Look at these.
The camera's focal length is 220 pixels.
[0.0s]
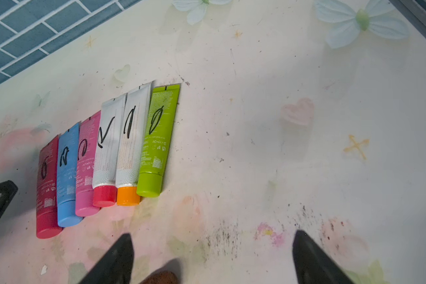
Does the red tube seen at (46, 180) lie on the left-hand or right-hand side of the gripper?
Left.
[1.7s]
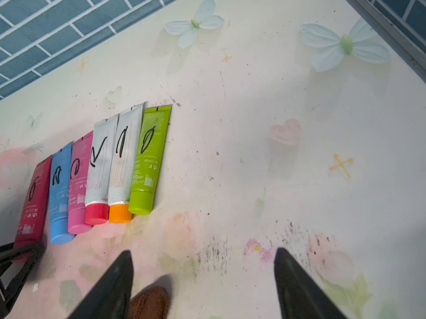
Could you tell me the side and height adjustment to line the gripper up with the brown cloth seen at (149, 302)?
Left 52 millimeters; down 183 millimeters.
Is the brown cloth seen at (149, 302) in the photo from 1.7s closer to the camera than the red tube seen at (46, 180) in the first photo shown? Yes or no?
Yes.
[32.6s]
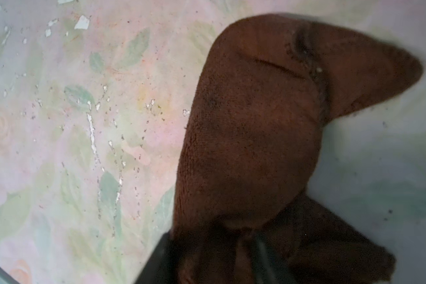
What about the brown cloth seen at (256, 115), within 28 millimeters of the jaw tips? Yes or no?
No.
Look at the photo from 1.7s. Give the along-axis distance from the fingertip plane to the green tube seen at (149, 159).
193 millimeters.
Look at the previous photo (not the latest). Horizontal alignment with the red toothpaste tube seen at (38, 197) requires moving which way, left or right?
Left.
